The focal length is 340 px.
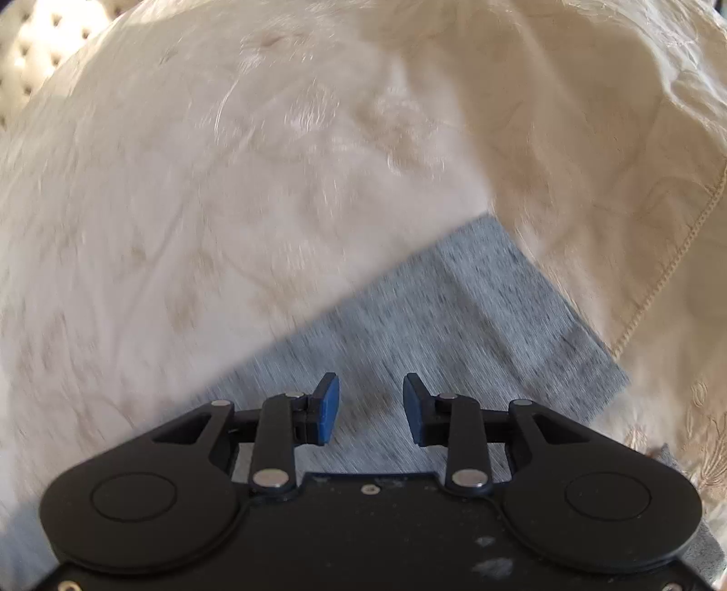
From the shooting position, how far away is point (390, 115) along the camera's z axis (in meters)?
0.21

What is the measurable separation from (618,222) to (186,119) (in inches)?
14.69

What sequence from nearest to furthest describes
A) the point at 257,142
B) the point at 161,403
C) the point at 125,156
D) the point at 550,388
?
1. the point at 550,388
2. the point at 161,403
3. the point at 257,142
4. the point at 125,156

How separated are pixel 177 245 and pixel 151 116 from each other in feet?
0.76

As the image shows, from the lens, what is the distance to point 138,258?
0.685ft

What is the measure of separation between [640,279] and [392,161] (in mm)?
168

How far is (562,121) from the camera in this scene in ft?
0.55

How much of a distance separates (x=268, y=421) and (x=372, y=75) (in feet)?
0.86

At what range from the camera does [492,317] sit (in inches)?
6.27

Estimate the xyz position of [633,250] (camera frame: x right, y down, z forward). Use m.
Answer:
(0.152, -0.030, 0.151)

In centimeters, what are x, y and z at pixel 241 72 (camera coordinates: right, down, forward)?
(-13.7, -24.2, 27.4)

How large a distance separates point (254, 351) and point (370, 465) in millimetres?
85

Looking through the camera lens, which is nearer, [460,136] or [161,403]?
[161,403]

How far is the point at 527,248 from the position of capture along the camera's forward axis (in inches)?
6.62

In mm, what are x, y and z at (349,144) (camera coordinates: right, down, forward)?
(-15, -106, 210)

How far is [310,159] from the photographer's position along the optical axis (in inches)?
8.33

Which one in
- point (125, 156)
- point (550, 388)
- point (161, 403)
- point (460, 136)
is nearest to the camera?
point (550, 388)

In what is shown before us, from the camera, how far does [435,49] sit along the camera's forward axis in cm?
21.3

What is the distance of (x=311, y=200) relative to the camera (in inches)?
7.89

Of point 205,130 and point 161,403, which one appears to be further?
point 205,130

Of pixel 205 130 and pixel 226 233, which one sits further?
pixel 205 130

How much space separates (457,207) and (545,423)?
136mm

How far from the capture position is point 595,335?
0.15 metres
